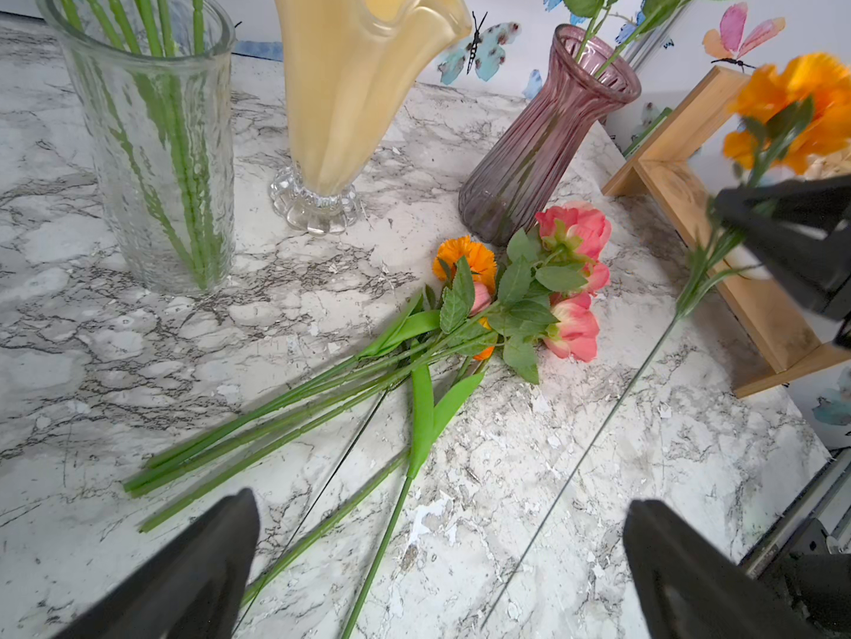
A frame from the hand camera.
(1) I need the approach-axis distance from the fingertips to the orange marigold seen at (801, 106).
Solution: about 0.177 m
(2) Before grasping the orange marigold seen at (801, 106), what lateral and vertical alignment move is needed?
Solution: right 0.200 m; up 0.074 m
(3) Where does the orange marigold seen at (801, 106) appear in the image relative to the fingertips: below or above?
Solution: above
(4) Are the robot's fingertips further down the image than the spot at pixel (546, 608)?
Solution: no
